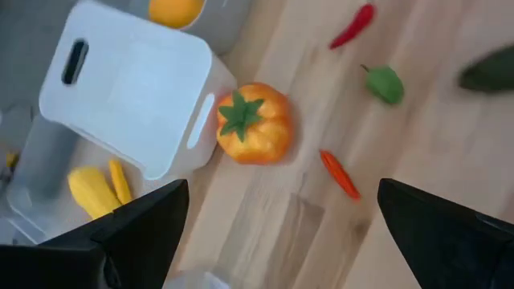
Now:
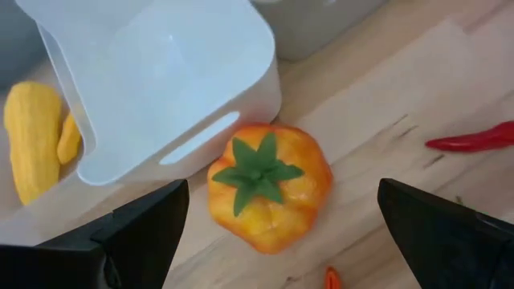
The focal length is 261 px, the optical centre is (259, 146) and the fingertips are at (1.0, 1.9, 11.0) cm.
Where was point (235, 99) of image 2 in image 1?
[205, 86]
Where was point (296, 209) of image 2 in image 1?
[272, 119]
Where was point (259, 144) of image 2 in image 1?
[232, 101]
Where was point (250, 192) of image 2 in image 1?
[243, 127]
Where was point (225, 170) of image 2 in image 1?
[224, 126]
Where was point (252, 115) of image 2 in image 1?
[221, 91]
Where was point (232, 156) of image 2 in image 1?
[223, 118]
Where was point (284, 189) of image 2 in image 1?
[259, 113]
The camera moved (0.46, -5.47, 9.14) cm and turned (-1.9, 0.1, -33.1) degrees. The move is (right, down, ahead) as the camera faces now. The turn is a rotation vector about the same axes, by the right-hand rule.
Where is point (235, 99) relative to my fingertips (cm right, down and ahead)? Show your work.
Match in image 1: (205, 86)
Lens distortion: small
Corrected for the turn = (205, 86) rotated by (1.9, -0.1, 33.1) degrees = (248, 57)
Shift in y = 57 - 99 = -42 px
Pixels from centre = 57 - 146 = -89 px
Depth = (focal length × move down - pixels from centre × move ahead) / shift = (261 × (-5.47) - (-89) × 9.14) / (-42) = (-1427.67 - (-813.46)) / (-42) = -614.21 / (-42) = 14.6 cm
Right of the camera = (x - centre x) × depth / focal length = (235 - 259) × 14.6 / 261 = -1.3 cm
Down from the camera = (y - centre y) × depth / focal length = (99 - 146) × 14.6 / 261 = -2.6 cm
From the fingertips = (right, down, depth) - fingertips = (-1.3, -2.6, 14.6) - (1.0, 1.9, 11.0) = (-2.3, -4.5, 3.6) cm
Between the fingers? no
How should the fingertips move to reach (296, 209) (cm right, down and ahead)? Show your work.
Match in image 1: (272, 119)
Lens distortion: small
Corrected for the turn = (272, 119) rotated by (1.9, -0.1, 33.1) degrees = (287, 122)
Shift in y = 122 - 209 = -87 px
Pixels from centre = 122 - 146 = -24 px
Depth = (focal length × move down - pixels from centre × move ahead) / shift = (261 × (-5.47) - (-24) × 9.14) / (-87) = (-1427.67 - (-219.36)) / (-87) = -1208.31 / (-87) = 13.9 cm
Right of the camera = (x - centre x) × depth / focal length = (296 - 259) × 13.9 / 261 = 2.0 cm
Down from the camera = (y - centre y) × depth / focal length = (209 - 146) × 13.9 / 261 = 3.4 cm
From the fingertips = (right, down, depth) - fingertips = (2.0, 3.4, 13.9) - (1.0, 1.9, 11.0) = (1.0, 1.5, 2.9) cm
Between the fingers? no
